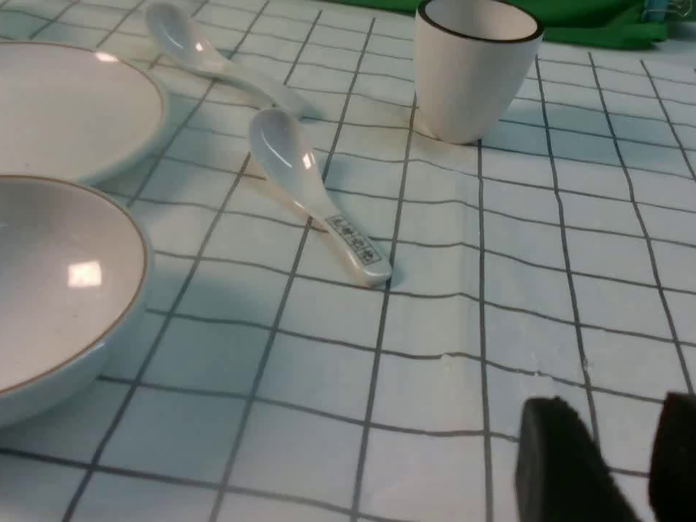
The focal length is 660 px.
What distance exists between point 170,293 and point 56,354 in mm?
55

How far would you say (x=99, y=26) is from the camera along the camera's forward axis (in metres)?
0.52

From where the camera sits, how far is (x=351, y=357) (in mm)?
290

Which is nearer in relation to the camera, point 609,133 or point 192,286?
point 192,286

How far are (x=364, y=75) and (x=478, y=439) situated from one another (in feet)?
1.07

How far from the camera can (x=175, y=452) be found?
0.815 feet

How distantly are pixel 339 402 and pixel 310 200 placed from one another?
0.437 feet

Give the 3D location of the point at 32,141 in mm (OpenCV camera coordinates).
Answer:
(-179, -68, 385)

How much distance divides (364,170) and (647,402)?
209 millimetres

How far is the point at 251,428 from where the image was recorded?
0.847 feet

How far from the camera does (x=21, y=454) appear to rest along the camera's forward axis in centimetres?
24.2

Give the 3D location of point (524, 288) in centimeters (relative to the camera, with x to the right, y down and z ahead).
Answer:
(9.1, 1.4, 33.7)

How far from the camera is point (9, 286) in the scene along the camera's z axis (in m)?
0.30

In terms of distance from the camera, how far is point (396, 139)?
437mm

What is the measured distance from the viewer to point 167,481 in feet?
0.78

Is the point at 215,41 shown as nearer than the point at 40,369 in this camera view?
No

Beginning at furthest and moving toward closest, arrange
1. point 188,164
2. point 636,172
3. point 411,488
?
1. point 636,172
2. point 188,164
3. point 411,488

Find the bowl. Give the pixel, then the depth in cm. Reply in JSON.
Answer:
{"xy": [7, 289], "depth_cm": 30.3}
